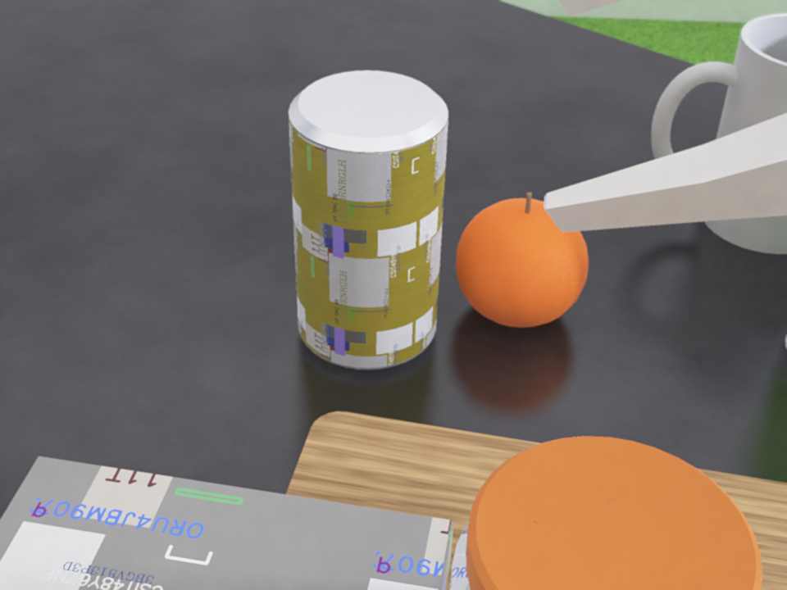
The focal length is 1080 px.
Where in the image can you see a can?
[367,215]

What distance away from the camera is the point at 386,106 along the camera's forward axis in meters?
0.441

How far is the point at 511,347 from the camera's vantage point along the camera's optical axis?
0.510m

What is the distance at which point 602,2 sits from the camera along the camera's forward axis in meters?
0.351

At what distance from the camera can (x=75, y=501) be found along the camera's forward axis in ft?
1.314

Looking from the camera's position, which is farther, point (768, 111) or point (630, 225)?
point (768, 111)

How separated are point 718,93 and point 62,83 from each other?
17.15 inches

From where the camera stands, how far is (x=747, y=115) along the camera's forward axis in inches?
21.36

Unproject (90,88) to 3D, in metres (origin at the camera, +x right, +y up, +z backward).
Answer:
(-0.199, 0.135, -0.706)

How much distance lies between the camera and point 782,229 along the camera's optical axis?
565mm

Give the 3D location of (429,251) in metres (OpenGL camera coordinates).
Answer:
(0.016, 0.019, -0.467)

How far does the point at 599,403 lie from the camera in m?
0.481

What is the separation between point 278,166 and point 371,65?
145 millimetres

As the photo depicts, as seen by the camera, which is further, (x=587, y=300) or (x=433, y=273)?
(x=587, y=300)

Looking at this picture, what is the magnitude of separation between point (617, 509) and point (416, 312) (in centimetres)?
20.0

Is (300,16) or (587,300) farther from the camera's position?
(300,16)

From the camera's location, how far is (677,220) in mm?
286

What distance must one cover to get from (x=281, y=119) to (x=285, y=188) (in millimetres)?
81
